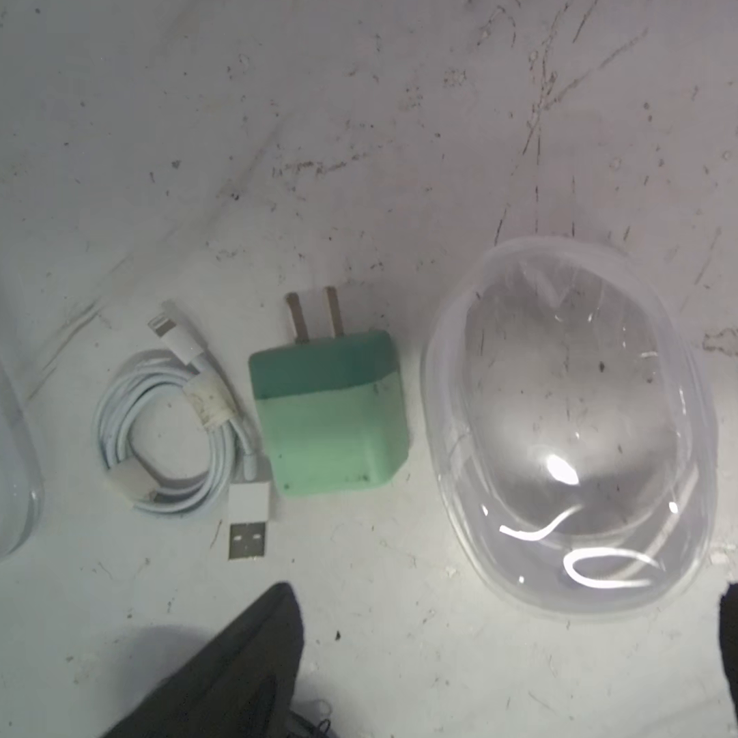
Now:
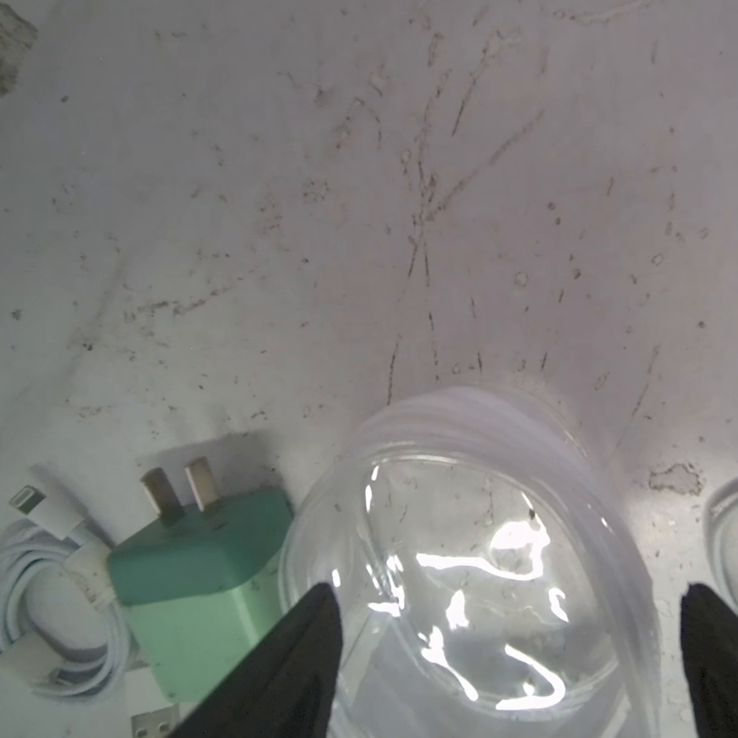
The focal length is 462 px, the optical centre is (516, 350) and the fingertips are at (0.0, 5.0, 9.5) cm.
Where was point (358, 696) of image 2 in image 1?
[456, 488]
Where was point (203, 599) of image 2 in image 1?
[334, 393]
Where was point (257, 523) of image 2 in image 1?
[375, 347]
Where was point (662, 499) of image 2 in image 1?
[713, 359]
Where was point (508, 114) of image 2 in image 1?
[620, 29]
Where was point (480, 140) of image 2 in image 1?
[595, 48]
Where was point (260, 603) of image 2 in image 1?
[378, 405]
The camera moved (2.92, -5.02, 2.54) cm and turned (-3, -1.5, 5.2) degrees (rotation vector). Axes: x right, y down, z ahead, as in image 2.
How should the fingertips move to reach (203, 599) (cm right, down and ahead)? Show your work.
In image 1: (334, 393)
Lens distortion: small
Without the rotation = (334, 393) rotated by (3, 1.5, -5.2) degrees = (352, 384)
Parallax in y = 384 - 599 = -215 px
Pixels from centre = 384 - 350 = 34 px
Depth = (focal length * move down - pixels from centre * move ahead) / parallax = (462 * (-5.02) - 34 * 2.54) / (-215) = (-2319.24 - 86.36) / (-215) = -2405.6 / (-215) = 11.2 cm
Right of the camera ≈ -7.6 cm
Down from the camera ≈ 5.7 cm
From the fingertips = (right, down, depth) - fingertips = (-7.6, 5.7, 11.2) - (0.0, 5.0, 9.5) = (-7.6, 0.7, 1.7) cm
Between the fingers? no
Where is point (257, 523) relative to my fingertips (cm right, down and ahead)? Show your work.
In image 1: (375, 347)
Lens distortion: small
Without the rotation = (375, 347) rotated by (3, 1.5, -5.2) degrees = (387, 335)
Parallax in y = 335 - 523 = -188 px
Pixels from centre = 335 - 350 = -15 px
Depth = (focal length * move down - pixels from centre * move ahead) / parallax = (462 * (-5.02) - (-15) * 2.54) / (-188) = (-2319.24 - (-38.1)) / (-188) = -2281.14 / (-188) = 12.1 cm
Right of the camera ≈ -6.8 cm
Down from the camera ≈ 4.3 cm
From the fingertips = (right, down, depth) - fingertips = (-6.8, 4.3, 12.1) - (0.0, 5.0, 9.5) = (-6.8, -0.7, 2.6) cm
Between the fingers? no
